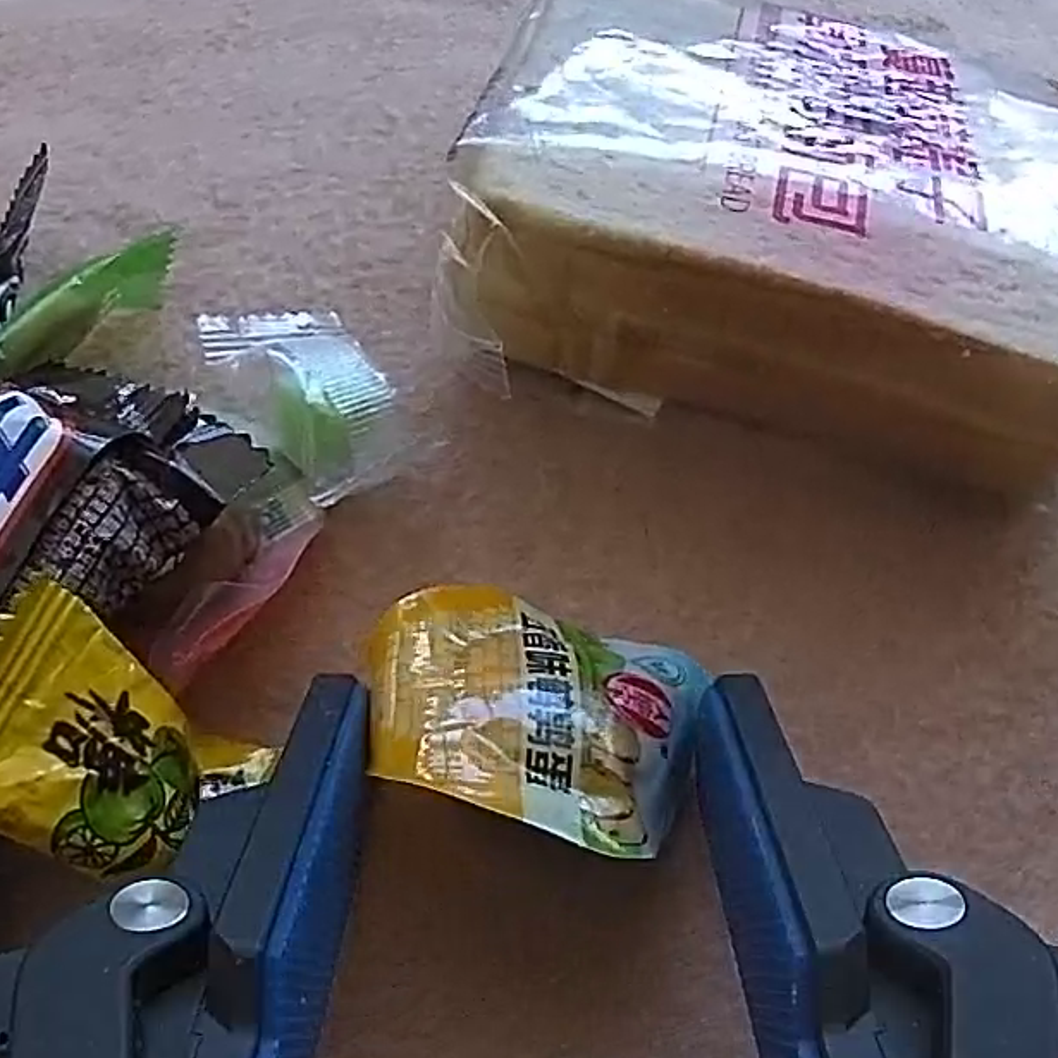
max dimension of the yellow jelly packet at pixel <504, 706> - 3.7 cm
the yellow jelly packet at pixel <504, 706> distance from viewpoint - 11.0 cm
